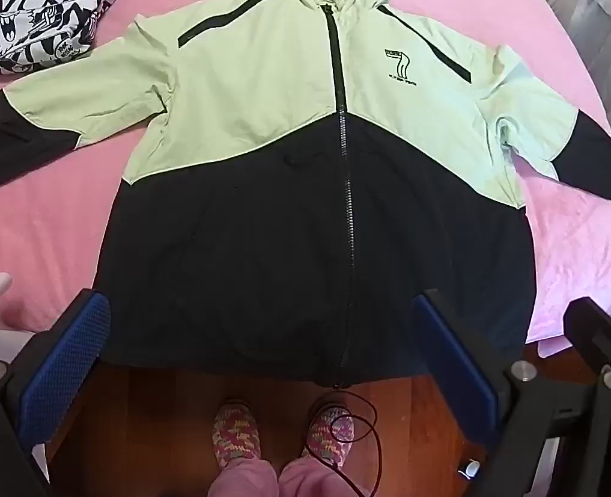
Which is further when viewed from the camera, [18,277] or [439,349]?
[18,277]

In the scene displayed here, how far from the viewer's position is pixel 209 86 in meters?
0.498

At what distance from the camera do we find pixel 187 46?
1.702ft

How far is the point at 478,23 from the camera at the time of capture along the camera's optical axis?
2.155 ft

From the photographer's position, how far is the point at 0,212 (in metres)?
0.414

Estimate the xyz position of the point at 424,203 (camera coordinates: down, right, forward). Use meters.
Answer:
(-0.057, 0.160, 0.478)

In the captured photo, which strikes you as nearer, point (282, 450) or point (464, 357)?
point (464, 357)

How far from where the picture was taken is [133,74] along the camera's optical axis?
0.492 meters

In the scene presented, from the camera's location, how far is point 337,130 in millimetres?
500

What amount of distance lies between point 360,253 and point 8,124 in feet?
1.931

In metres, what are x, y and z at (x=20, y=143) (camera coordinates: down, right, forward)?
(-0.153, -0.445, 0.439)

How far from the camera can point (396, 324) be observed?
442 millimetres

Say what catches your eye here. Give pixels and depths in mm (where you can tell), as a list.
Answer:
- hooded zip jacket (273, 122): 494 mm
- folded black-and-white printed garment (33, 20)

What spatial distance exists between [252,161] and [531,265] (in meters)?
0.427

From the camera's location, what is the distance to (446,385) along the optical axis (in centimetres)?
10.4

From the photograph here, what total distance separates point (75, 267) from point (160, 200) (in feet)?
0.476

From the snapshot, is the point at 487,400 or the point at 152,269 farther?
the point at 152,269

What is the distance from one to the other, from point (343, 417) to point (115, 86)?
982 mm
